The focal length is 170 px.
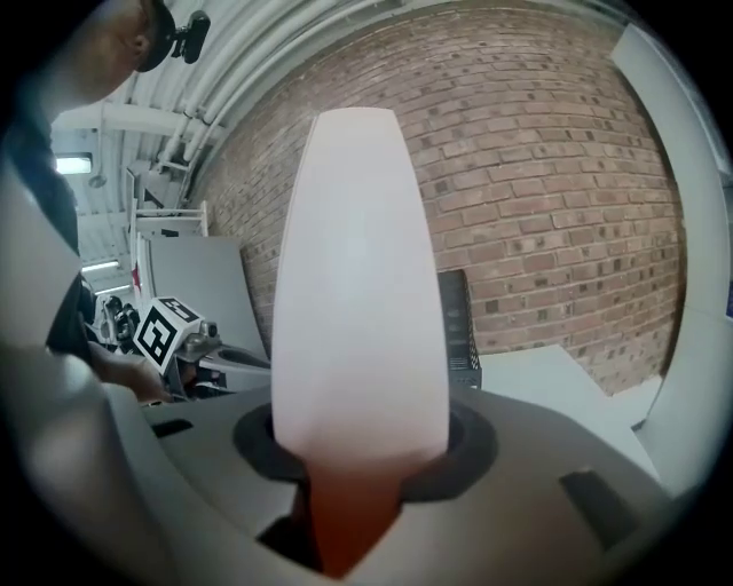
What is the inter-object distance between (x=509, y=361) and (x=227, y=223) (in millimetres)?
1748

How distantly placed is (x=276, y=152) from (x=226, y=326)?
0.98 meters

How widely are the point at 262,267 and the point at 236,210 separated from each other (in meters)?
0.50

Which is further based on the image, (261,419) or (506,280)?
(506,280)

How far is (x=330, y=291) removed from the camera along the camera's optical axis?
0.207ft

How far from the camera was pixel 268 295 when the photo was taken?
0.93 metres

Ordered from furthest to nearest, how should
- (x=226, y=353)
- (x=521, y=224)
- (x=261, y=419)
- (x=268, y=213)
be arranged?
(x=268, y=213) → (x=521, y=224) → (x=226, y=353) → (x=261, y=419)

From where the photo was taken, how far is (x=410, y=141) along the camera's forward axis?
0.48 m

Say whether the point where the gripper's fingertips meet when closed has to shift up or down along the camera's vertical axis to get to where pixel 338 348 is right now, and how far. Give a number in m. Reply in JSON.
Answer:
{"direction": "up", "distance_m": 0.033}

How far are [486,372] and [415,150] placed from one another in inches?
29.93

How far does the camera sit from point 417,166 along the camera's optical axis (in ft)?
1.63

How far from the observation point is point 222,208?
1.03 m

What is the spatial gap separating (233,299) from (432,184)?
1.10 metres

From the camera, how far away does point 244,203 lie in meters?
0.90

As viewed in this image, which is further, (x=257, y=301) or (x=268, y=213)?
(x=257, y=301)

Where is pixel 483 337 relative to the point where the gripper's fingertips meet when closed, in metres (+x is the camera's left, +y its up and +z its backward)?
(-0.411, -0.105, -0.409)

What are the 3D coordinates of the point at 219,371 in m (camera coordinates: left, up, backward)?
(0.171, -0.094, -0.155)

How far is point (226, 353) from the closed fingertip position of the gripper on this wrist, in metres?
0.22

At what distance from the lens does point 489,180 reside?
1.363ft

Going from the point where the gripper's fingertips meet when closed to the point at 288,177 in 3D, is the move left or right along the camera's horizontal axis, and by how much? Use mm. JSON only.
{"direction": "left", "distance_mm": 376}

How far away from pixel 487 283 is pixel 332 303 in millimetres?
582

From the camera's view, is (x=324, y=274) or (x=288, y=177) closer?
(x=324, y=274)

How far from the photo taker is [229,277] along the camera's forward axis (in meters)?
0.83

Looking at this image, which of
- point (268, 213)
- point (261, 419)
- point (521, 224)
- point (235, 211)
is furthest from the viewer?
point (235, 211)

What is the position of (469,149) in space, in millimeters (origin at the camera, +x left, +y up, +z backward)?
(-332, 457, -415)

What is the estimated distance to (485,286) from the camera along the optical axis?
49.0cm

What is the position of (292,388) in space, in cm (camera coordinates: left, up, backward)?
(2.6, -3.5, -5.5)
